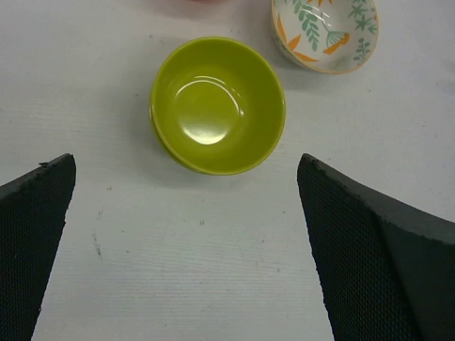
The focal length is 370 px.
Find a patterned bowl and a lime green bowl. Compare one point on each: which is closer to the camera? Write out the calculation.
Patterned bowl: pixel (324, 17), depth ≈ 41.0 cm
Lime green bowl: pixel (218, 110), depth ≈ 34.2 cm
Comparison: 34.2 < 41.0
Closer: lime green bowl
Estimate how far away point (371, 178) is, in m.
0.404
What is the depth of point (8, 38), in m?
0.333
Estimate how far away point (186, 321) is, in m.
0.330
